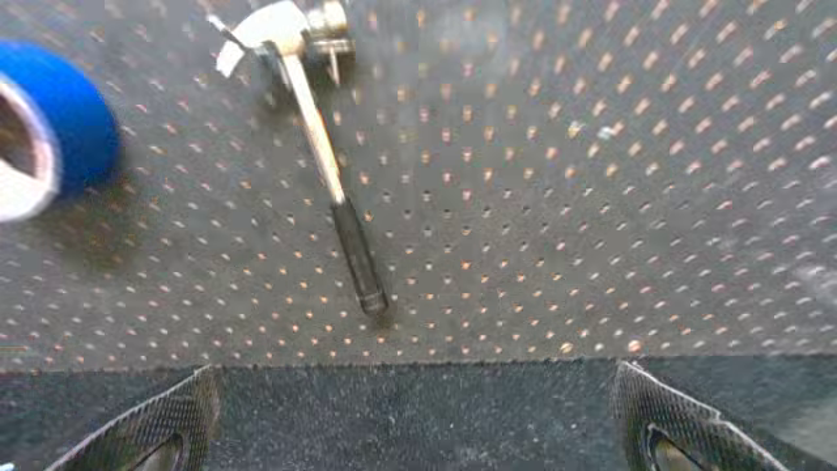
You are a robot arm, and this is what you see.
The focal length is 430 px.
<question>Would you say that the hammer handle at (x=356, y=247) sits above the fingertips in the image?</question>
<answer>Yes.</answer>
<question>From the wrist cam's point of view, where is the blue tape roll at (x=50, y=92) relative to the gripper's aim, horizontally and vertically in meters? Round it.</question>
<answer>Left 0.20 m; up 0.04 m.</answer>
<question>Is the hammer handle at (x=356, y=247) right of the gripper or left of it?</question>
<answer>Left.</answer>
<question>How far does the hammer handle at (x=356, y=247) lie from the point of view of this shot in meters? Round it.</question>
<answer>0.28 m.</answer>
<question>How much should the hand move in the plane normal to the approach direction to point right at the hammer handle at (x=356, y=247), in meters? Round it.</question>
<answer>Left 0.04 m; down 0.06 m.</answer>
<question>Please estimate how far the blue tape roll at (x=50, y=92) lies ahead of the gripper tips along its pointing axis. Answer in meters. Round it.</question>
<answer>0.16 m.</answer>
